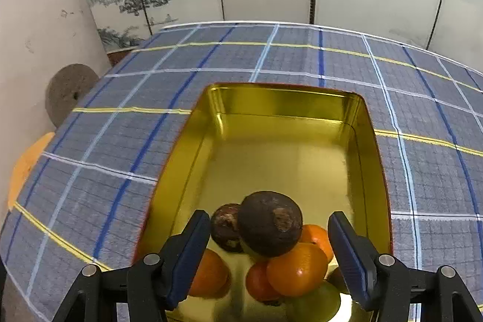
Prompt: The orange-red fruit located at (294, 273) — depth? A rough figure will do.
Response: It's 0.12 meters away.

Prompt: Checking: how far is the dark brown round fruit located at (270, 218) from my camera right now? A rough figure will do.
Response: Estimated at 0.12 meters.

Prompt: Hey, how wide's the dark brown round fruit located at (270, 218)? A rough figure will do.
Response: That'd be about 0.04 meters.

